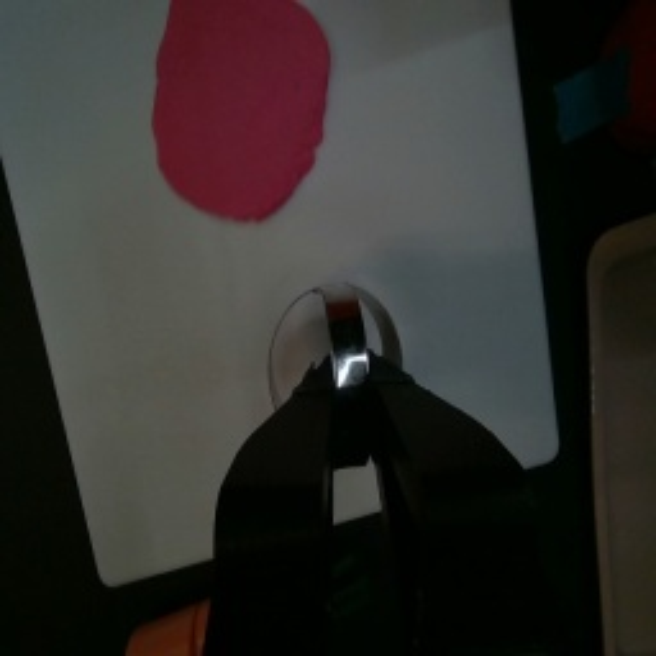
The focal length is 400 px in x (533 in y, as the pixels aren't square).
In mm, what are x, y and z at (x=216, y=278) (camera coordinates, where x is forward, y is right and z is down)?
(218, -61, -20)

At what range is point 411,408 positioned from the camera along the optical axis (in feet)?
0.32

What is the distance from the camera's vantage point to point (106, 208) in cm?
21.2

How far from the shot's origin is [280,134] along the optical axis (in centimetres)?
21.1

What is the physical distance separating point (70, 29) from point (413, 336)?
0.22 metres

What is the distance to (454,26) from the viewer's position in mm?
211

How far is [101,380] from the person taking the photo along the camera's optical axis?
0.22 m

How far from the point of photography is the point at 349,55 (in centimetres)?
21.0

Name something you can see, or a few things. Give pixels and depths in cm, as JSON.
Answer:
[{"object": "cutter", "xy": [342, 344], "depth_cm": 11.0}, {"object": "dough", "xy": [244, 103], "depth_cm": 20.8}]

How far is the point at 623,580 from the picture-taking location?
0.818 ft

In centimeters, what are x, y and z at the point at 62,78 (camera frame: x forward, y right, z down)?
(20.5, -13.7, -9.7)

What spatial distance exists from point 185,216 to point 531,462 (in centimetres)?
22.4

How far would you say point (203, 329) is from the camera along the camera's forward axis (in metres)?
0.22

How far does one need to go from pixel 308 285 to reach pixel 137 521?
142 millimetres

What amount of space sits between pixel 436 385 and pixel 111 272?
186 mm
